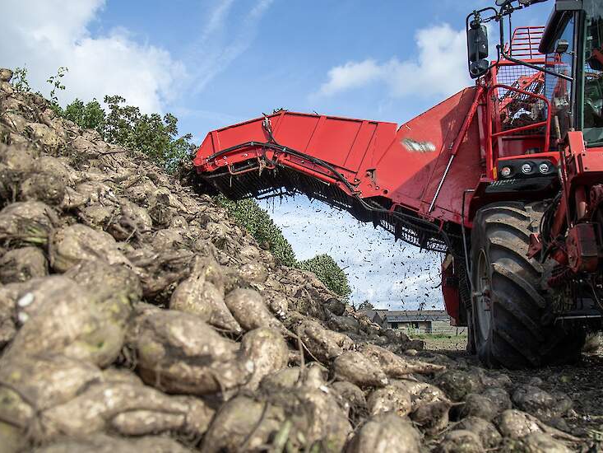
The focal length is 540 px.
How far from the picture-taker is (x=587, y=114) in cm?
489

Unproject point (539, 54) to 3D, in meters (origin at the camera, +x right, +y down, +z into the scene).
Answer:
(3.00, -2.16, 6.76)

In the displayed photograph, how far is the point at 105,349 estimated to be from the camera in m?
2.23

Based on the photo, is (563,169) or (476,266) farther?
(476,266)

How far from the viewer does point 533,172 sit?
5361 mm

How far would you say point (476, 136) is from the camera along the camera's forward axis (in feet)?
23.6

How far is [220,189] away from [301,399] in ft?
21.4

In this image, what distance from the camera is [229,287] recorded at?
3.58 meters

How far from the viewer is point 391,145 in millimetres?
7769

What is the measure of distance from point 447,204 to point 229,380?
536cm

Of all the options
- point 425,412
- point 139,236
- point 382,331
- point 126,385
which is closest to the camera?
point 126,385

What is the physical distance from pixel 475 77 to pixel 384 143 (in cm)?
280

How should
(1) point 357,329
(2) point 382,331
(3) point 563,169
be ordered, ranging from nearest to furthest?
(3) point 563,169 < (1) point 357,329 < (2) point 382,331

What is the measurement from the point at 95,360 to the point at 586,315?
4013mm

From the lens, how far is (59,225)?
3314 millimetres

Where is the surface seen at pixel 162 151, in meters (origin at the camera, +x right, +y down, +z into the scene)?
(-3.15, -1.69, 12.27)

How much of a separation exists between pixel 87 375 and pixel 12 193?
5.91ft

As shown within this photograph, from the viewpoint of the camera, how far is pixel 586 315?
4551 millimetres

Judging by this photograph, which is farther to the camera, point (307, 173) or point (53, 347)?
point (307, 173)

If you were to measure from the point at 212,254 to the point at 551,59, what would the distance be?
4.46 meters

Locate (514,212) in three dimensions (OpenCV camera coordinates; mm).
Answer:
(2127, -136, 5360)

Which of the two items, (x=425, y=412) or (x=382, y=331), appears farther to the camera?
(x=382, y=331)

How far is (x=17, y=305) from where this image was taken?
230cm
